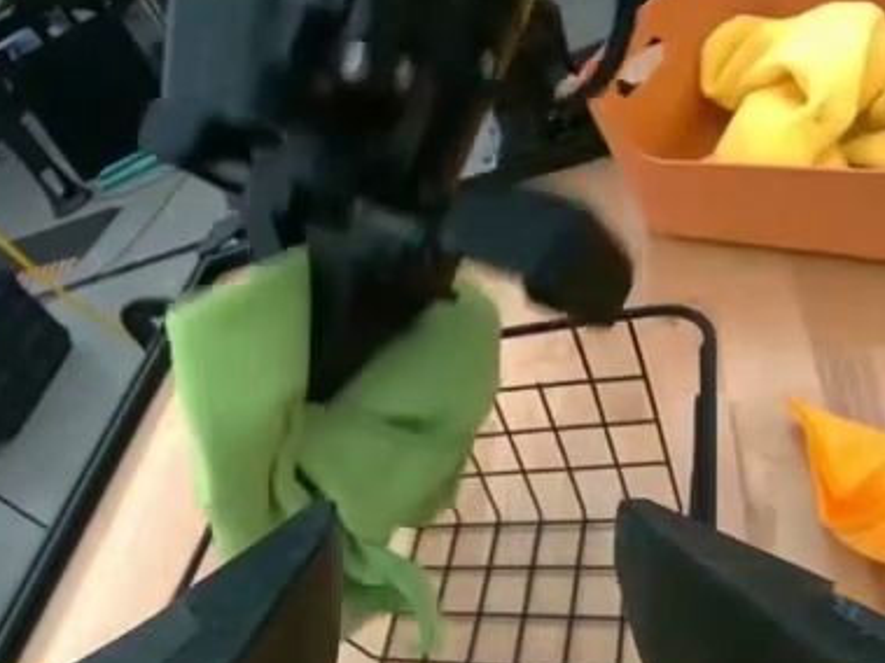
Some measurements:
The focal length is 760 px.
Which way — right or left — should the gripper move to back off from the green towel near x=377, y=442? right
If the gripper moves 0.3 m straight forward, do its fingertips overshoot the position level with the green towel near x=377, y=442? yes
